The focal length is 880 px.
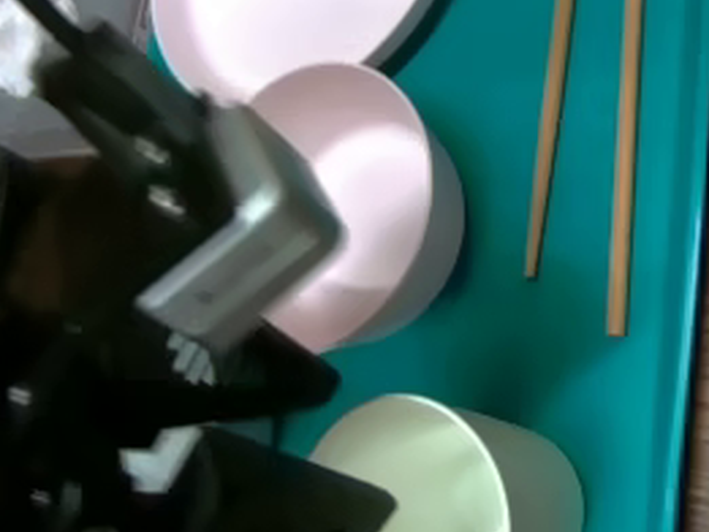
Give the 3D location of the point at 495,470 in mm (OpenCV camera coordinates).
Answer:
(41, 59, 252)

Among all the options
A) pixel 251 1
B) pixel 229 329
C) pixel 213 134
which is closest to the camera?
pixel 213 134

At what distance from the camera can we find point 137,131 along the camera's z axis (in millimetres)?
206

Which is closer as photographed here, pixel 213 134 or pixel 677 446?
pixel 213 134

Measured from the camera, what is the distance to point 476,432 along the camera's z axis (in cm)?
25.8

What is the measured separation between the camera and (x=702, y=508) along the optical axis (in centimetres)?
28.9

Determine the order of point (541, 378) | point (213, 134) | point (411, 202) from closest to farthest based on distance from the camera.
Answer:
point (213, 134) < point (541, 378) < point (411, 202)

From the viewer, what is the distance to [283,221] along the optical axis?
0.20 m

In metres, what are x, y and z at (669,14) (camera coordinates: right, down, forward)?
(0.123, -0.100, 0.330)

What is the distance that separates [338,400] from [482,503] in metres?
0.10

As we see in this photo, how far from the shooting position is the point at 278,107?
1.267ft

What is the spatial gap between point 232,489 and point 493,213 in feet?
0.59

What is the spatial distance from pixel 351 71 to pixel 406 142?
3.6 cm

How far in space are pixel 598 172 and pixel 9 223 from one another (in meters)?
0.32

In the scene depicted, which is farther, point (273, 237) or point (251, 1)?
point (251, 1)

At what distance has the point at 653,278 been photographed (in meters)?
0.31

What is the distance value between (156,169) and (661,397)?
19.4 centimetres

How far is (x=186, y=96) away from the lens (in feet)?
0.69

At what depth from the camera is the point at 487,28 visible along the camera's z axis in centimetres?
38.3

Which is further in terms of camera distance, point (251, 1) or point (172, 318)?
point (251, 1)

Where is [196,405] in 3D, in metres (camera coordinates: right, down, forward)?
(-0.038, 0.036, 0.238)

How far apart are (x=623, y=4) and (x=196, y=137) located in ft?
0.71

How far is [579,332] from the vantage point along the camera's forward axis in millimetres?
329
